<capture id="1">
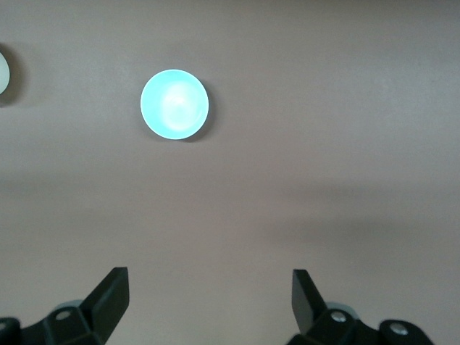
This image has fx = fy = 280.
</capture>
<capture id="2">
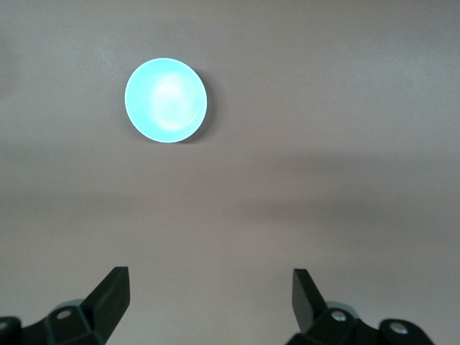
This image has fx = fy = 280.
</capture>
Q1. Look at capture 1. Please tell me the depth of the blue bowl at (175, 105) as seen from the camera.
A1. 52.7 centimetres

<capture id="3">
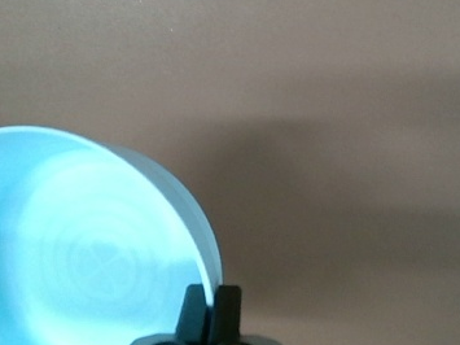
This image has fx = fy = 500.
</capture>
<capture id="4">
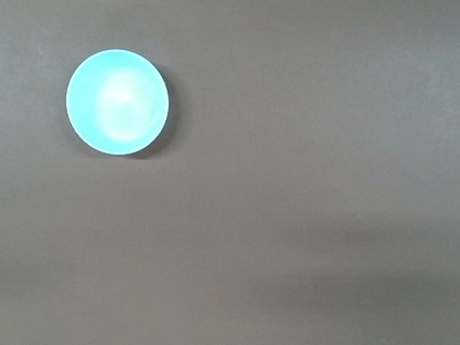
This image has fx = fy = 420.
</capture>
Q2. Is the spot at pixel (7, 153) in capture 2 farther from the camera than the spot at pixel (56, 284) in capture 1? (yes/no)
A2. no

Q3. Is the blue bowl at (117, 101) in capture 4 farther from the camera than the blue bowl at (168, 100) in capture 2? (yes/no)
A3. yes

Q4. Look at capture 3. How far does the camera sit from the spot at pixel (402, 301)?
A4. 30.1 centimetres

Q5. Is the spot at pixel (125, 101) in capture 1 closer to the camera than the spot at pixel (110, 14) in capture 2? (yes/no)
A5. no

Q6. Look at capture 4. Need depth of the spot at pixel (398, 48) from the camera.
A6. 54.8 centimetres

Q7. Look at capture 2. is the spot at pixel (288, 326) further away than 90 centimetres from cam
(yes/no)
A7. no

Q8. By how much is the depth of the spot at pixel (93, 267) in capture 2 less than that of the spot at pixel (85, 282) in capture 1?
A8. 8.1 centimetres

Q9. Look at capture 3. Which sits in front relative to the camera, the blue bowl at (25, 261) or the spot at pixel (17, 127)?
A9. the spot at pixel (17, 127)

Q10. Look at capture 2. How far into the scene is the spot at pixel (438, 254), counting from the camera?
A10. 50.8 centimetres

